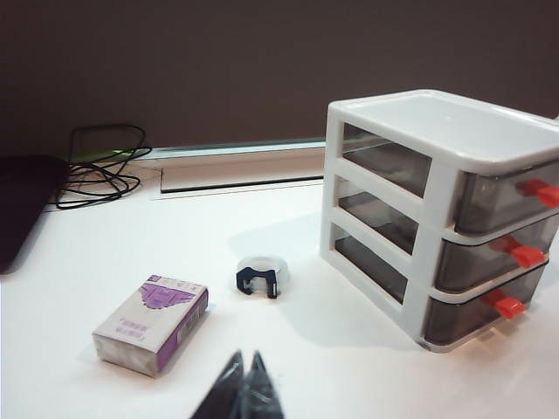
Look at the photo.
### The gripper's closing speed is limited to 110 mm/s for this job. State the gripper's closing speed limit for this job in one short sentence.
The gripper's closing speed is limited to 110 mm/s.

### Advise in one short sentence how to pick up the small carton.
Grip the carton gently across its narrower sides so that it doesn't get crushed.

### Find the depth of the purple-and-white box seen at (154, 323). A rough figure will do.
29 cm.

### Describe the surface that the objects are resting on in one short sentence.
The objects are resting on a smooth white tabletop.

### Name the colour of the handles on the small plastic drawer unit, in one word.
Red

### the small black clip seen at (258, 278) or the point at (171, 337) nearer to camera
The point at (171, 337).

